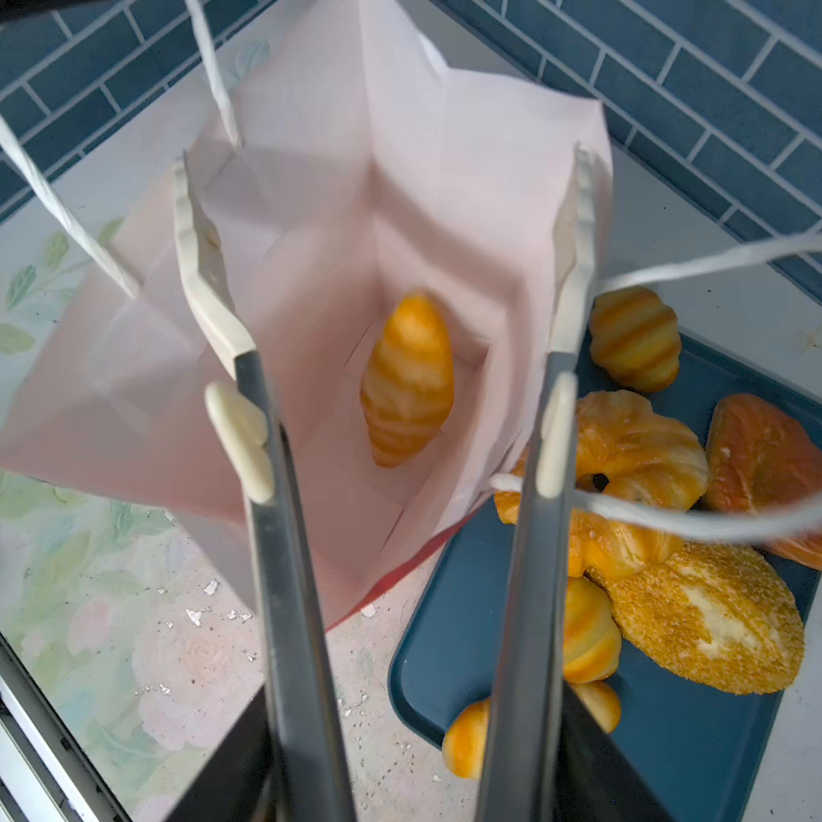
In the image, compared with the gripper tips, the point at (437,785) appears lower.
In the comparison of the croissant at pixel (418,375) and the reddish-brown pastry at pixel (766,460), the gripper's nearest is the croissant.
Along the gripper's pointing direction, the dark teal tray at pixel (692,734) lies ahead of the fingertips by 15.8 cm.
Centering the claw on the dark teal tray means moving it 22.5 cm right and 27.0 cm down.
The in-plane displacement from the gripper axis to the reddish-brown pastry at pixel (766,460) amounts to 29.0 cm right and 9.7 cm down.
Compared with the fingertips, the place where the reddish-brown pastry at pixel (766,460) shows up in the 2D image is higher.
